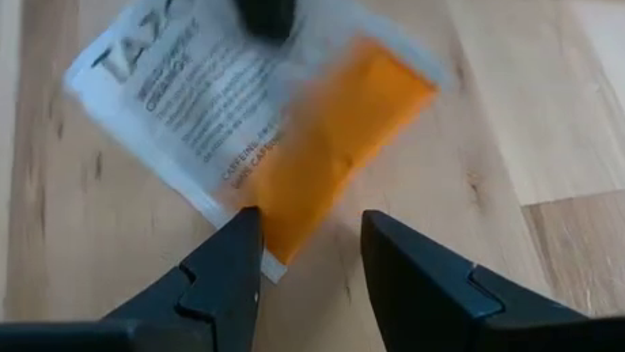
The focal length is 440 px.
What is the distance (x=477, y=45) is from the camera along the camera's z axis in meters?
0.143

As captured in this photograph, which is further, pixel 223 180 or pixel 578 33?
pixel 578 33

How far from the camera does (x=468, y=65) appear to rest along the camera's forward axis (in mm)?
141

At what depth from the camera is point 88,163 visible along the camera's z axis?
115 millimetres

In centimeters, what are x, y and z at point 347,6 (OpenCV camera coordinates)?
(0.8, -3.8, 9.6)

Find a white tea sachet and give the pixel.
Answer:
(189,83)

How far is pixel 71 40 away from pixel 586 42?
0.538ft

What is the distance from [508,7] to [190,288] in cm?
13.9

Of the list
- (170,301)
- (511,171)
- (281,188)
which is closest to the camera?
(170,301)

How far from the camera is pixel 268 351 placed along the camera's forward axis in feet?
0.357

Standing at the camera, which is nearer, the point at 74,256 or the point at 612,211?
the point at 74,256

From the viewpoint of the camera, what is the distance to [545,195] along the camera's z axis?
13.3cm

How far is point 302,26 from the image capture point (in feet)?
0.325

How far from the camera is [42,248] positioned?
0.353ft

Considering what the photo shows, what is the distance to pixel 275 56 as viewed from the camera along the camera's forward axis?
10.2 cm

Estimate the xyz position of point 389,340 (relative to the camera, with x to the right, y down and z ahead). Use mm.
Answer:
(15, 33, 91)

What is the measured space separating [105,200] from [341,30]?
0.244 feet
